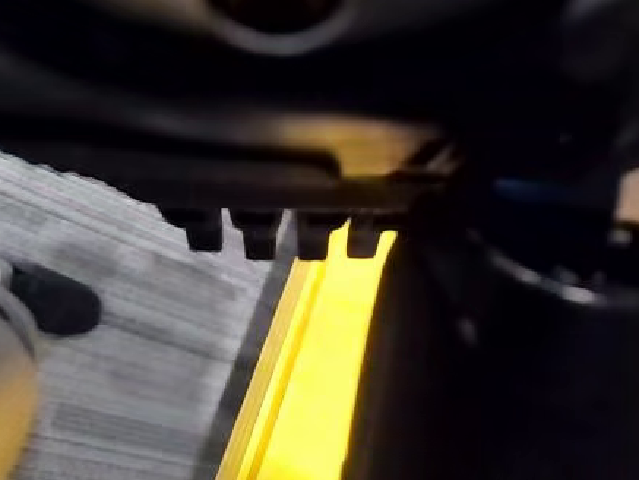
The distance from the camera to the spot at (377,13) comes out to 0.044m.
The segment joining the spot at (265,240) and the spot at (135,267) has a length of 0.503m.
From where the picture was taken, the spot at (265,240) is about 0.109m away.
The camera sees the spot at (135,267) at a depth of 0.555m.
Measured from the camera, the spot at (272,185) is 0.063m away.
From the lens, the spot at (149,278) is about 0.565m away.
